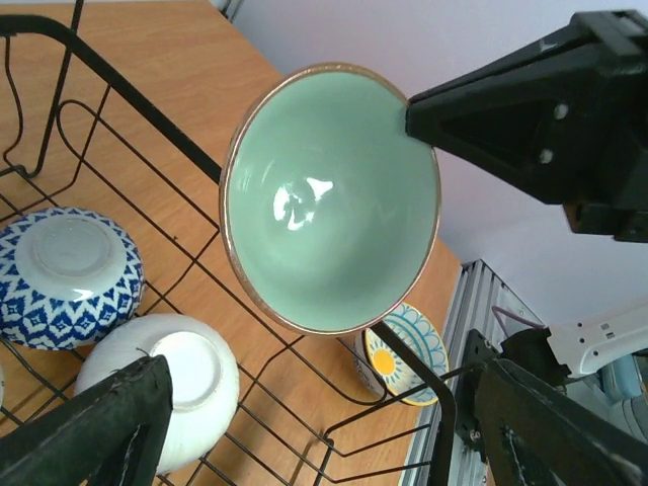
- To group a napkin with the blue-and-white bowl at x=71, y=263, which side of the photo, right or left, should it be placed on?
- Left.
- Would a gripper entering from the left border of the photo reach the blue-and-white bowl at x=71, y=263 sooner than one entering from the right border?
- Yes.
